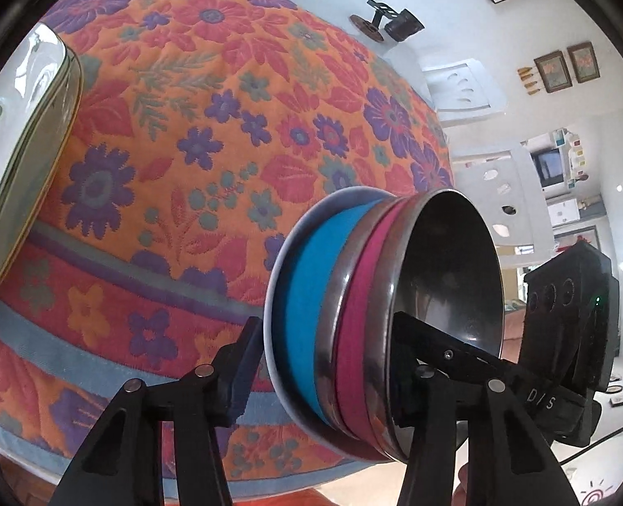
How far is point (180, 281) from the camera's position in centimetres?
12.1

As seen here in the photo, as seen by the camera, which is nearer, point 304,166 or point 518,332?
point 304,166

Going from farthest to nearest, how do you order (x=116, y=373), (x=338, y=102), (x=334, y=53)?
(x=334, y=53) → (x=338, y=102) → (x=116, y=373)

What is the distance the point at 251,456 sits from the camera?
0.121 m

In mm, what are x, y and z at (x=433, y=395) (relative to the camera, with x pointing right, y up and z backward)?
(36, -42, -60)

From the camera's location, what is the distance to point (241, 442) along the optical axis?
0.120m

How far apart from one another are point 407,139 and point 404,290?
233mm

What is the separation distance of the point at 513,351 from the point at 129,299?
6.147ft

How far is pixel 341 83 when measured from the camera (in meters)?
0.238

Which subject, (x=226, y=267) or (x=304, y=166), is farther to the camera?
(x=304, y=166)

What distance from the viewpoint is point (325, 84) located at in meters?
0.221

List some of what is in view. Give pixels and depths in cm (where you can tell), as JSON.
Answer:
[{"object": "small stand", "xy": [394, 18]}, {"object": "orange floral cloth", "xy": [217, 118], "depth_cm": 14.8}, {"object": "blue bowl", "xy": [305, 308]}, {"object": "white plate", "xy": [275, 296], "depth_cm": 9.5}, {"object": "steel-lined magenta bowl", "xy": [360, 337]}]

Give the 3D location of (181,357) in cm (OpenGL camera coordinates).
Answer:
(-6.9, -5.5, -11.2)

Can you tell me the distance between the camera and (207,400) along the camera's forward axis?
61 mm

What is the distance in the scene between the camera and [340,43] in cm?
26.8

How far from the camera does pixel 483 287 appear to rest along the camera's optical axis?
125 mm

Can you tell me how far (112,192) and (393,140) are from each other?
285 mm

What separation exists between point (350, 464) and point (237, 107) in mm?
302
